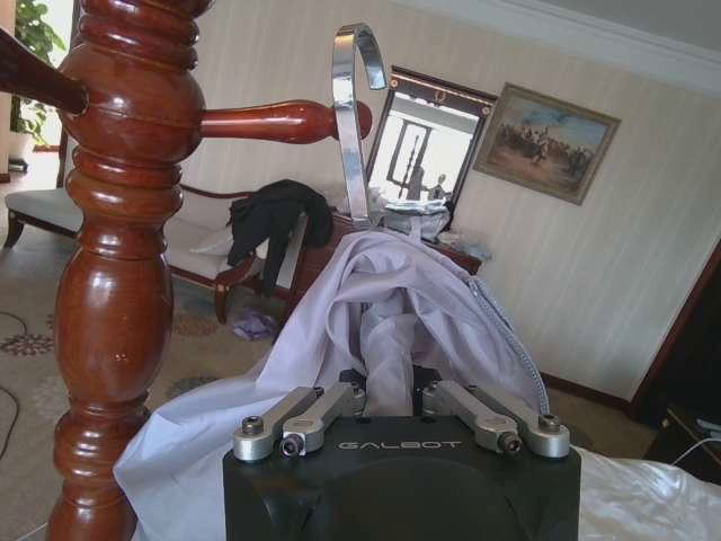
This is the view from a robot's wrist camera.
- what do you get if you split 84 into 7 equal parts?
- each part is 12.
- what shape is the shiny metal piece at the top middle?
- a curved hook
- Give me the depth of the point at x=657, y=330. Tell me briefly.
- 11.0 ft or so.
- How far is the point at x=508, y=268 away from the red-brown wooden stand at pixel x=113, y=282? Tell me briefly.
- They're about 10.9 ft apart.
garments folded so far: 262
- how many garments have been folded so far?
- 262 garments have been folded so far.
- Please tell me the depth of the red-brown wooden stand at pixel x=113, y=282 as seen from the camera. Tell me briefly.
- 1.0 ft, roughly.
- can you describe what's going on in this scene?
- a black gripper is holding some pale lavender fabric in a carpeted room, next to a turned wooden post with a metal hook hanging near it. behind it there's a wooden-framed seat with dark clothing draped on it, plus a mirror and a framed picture by the wall. the whole view is tilted.
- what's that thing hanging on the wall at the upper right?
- it's a framed painting.
